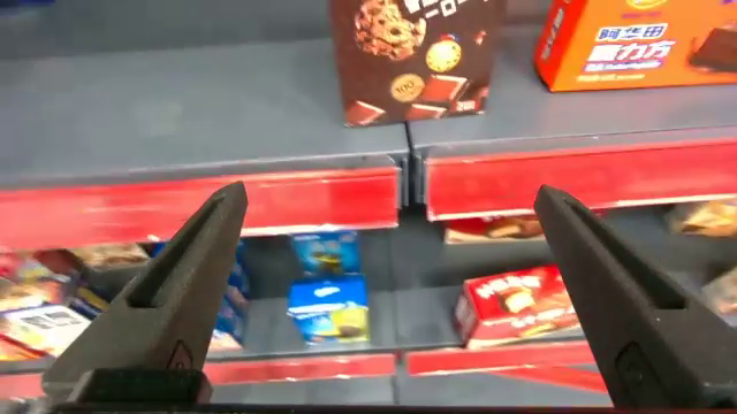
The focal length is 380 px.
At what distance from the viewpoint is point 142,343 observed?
6.8cm

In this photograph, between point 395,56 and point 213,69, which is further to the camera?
point 213,69

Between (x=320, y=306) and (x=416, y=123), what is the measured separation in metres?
0.288

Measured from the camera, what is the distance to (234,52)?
300 mm

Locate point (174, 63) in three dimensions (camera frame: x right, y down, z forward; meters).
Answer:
(-0.152, -0.113, 0.296)

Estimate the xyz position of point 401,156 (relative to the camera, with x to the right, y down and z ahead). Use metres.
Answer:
(0.021, -0.029, 0.222)

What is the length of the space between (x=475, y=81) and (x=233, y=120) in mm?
155

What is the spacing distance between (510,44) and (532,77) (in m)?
0.042

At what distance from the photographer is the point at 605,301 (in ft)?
0.291

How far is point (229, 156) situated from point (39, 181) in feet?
0.390

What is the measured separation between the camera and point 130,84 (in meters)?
0.284

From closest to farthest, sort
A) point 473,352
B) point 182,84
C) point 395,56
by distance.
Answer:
point 395,56 → point 182,84 → point 473,352

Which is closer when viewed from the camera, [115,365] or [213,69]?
[115,365]

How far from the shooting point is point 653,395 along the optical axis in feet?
0.240

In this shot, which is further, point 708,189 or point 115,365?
point 708,189

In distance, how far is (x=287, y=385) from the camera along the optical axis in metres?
0.542

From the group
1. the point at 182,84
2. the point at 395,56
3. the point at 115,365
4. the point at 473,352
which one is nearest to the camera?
the point at 115,365

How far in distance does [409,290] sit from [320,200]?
0.366m

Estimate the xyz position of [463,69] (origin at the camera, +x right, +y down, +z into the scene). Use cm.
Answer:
(5.3, -7.5, 20.6)

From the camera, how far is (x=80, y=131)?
0.837ft

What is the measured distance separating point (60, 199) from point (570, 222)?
0.877 ft

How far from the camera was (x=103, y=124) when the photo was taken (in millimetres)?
258

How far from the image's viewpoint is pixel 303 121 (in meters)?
0.244
